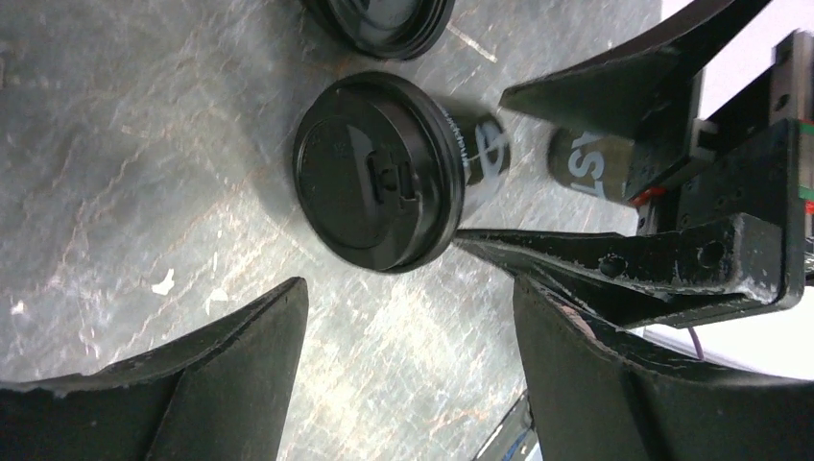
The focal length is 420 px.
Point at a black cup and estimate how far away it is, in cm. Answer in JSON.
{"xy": [402, 153], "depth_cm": 15.8}
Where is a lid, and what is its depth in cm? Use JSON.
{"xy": [391, 29], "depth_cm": 21.2}
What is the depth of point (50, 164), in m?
0.144
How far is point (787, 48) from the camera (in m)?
0.143
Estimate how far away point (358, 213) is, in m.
0.177
